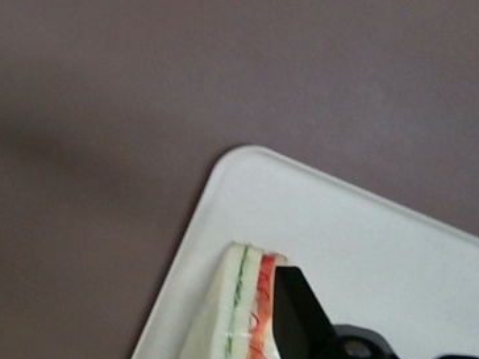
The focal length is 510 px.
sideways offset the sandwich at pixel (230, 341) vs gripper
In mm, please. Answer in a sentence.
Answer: The lateral shift required before the jaws line up with the sandwich at pixel (230, 341) is 60 mm right.
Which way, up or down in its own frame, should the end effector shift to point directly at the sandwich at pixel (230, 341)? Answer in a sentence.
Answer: In the end effector's frame, pointing straight at the sandwich at pixel (230, 341) requires the gripper to move down.
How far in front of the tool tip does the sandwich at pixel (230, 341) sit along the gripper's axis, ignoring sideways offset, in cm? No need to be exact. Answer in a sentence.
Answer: The gripper's remaining advance to be level with the sandwich at pixel (230, 341) is 18 cm.
